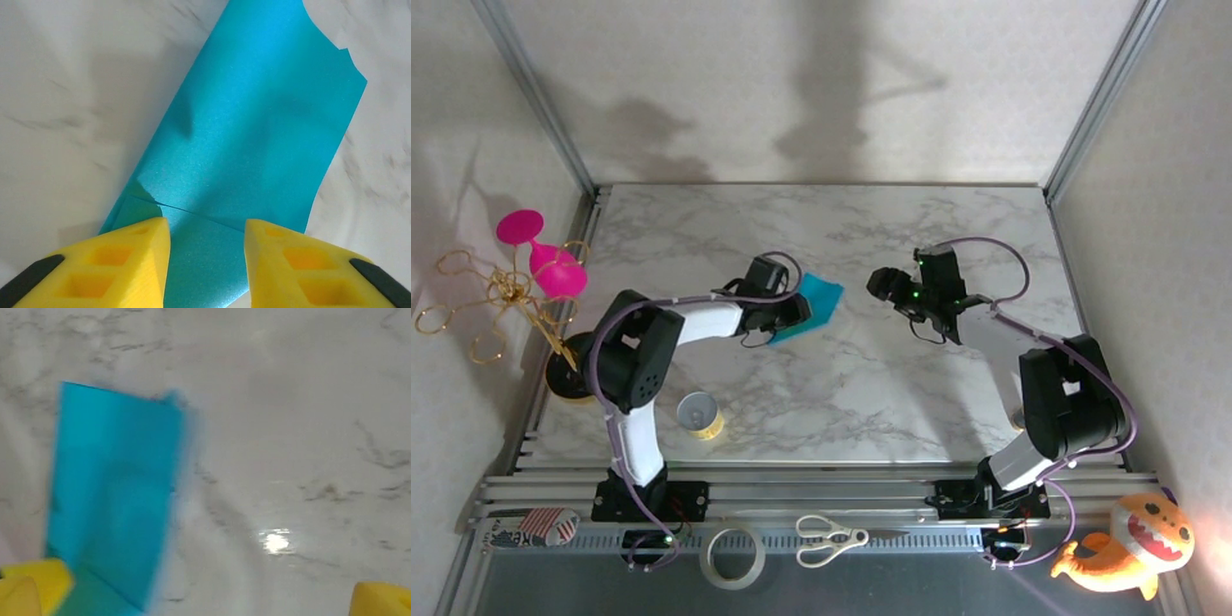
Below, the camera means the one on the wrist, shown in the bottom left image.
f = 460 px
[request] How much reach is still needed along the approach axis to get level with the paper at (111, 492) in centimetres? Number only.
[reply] 14.7
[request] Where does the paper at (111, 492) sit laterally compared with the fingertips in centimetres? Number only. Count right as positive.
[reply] -4.7
